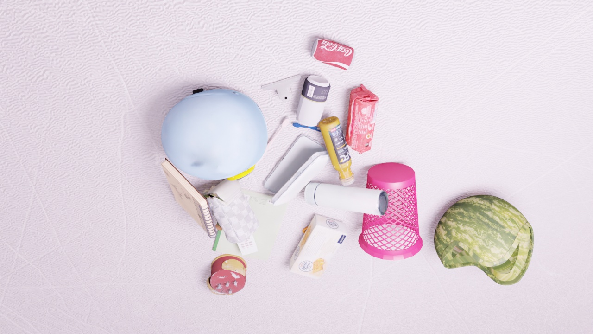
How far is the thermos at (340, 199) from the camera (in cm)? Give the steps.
Opposite edges: (304, 193), (388, 204)
Actual size across the line of sight ≈ 22.8 cm
Size in pixels = √((388 - 304)² + (204 - 193)²) = 85 px
Focal length ≈ 430 px
Depth = focal length · actual size / size in pixels = 430 · 22.8 / 85 = 115.3 cm
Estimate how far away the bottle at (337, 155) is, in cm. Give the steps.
Opposite edges: (326, 117), (351, 184)
Actual size across the line of sight ≈ 18.5 cm
Size in pixels = √((351 - 326)² + (184 - 117)²) = 72 px
Depth = focal length · actual size / size in pixels = 430 · 18.5 / 72 = 110.5 cm
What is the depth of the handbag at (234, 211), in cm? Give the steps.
Opposite edges: (219, 184), (247, 240)
Actual size across the line of sight ≈ 17.5 cm
Size in pixels = √((247 - 219)² + (240 - 184)²) = 63 px
Depth = focal length · actual size / size in pixels = 430 · 17.5 / 63 = 119.4 cm
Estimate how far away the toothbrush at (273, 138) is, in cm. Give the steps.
Opposite edges: (290, 118), (260, 158)
Actual size across the line of sight ≈ 13.3 cm
Size in pixels = √((290 - 260)² + (158 - 118)²) = 50 px
Depth = focal length · actual size / size in pixels = 430 · 13.3 / 50 = 114.4 cm
